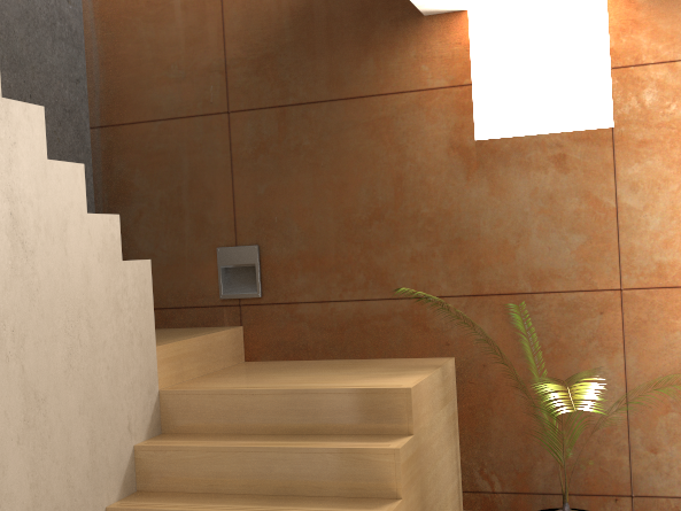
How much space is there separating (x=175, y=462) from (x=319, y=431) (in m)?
0.57

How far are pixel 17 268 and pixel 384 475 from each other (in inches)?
57.8

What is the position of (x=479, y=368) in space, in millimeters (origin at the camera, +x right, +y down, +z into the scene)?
(639, 522, 4788)

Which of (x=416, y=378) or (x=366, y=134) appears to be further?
(x=366, y=134)

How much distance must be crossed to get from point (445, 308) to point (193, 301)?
1.41m

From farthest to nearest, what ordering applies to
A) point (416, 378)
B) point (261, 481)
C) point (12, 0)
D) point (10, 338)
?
1. point (12, 0)
2. point (416, 378)
3. point (261, 481)
4. point (10, 338)

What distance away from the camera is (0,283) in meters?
3.10

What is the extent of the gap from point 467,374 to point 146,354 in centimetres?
157

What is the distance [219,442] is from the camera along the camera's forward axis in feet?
12.7

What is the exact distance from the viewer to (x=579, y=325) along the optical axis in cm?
467

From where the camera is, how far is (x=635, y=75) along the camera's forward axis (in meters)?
4.59

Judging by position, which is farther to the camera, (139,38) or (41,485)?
(139,38)

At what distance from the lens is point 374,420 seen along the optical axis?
153 inches

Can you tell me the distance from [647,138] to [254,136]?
1822 millimetres

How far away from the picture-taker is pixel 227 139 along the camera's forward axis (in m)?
5.10

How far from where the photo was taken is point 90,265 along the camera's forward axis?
12.0 ft

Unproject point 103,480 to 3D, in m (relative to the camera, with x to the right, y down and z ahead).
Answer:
(-0.86, 0.83, 3.66)

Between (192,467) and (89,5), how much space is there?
106 inches

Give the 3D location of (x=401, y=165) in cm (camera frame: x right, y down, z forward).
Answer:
(28, -42, 487)

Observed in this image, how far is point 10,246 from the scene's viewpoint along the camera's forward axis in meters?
3.17

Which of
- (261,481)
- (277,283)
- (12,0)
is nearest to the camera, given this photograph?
(261,481)

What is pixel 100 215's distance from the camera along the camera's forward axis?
3.75m

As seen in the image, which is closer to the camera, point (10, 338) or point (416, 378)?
point (10, 338)
